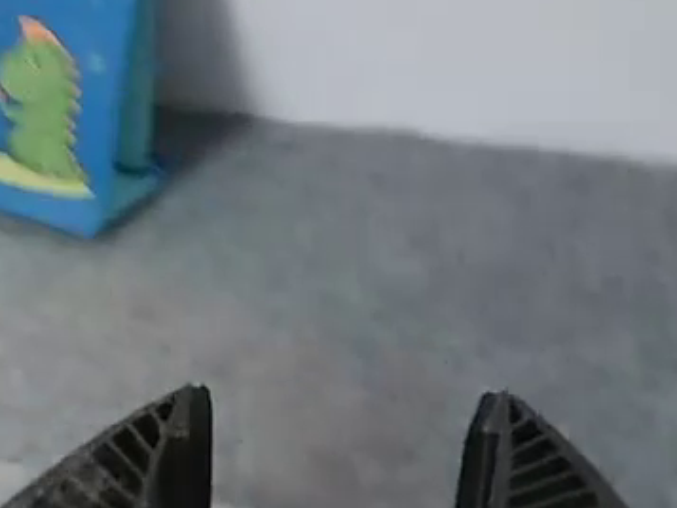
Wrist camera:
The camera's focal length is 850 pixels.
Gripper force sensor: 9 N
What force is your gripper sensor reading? 9 N
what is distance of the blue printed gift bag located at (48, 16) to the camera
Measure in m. 0.524
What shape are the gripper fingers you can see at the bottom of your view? They are wedge-shaped, tapering towards their tips.
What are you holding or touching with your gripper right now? Nothing; it's open and empty.
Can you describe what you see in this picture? Two black ribbed gripper fingers are spread open over a grey surface, with a pale wall behind it and a blue object bearing a green cartoon dinosaur at the upper left.
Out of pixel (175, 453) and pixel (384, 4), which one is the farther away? pixel (384, 4)
